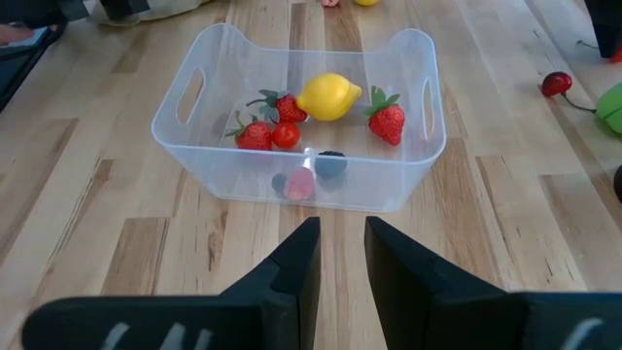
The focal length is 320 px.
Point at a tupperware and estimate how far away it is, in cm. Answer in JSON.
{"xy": [240, 68], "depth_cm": 33.9}
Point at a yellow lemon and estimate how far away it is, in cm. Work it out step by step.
Location: (328, 95)
Edges: (313, 117), (342, 77)
Span in the image = √((342 − 313)² + (117 − 77)²) = 49 px
True span ≈ 4.4 cm
Distance = focal length × true span / span in the image = 320 × 4.4 / 49 = 28.7 cm
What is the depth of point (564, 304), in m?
0.036
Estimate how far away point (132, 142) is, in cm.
31.1
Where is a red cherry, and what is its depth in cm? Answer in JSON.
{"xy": [558, 81], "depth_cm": 31.4}
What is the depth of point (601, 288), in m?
0.226
